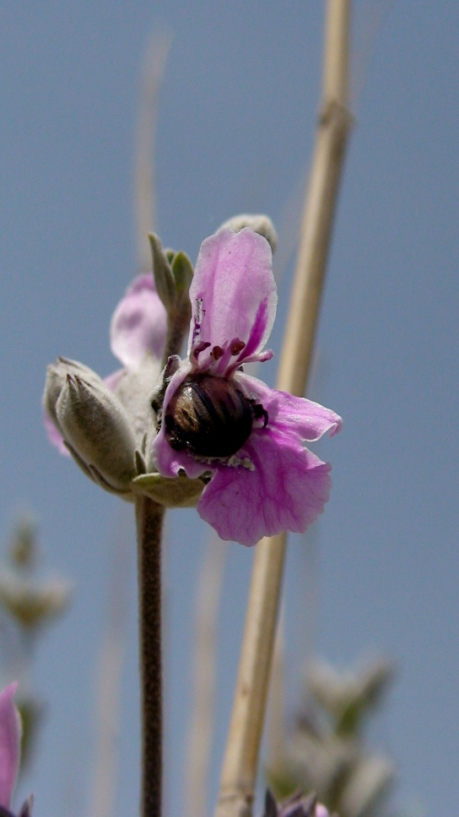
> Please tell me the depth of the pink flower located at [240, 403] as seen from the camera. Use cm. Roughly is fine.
~12 cm
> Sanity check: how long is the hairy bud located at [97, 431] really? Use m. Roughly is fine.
~0.01 m
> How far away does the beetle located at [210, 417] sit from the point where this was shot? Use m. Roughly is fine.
~0.12 m
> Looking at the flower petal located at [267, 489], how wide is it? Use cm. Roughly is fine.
~1 cm
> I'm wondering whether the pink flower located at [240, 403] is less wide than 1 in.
yes
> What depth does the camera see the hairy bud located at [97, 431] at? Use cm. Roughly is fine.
~12 cm
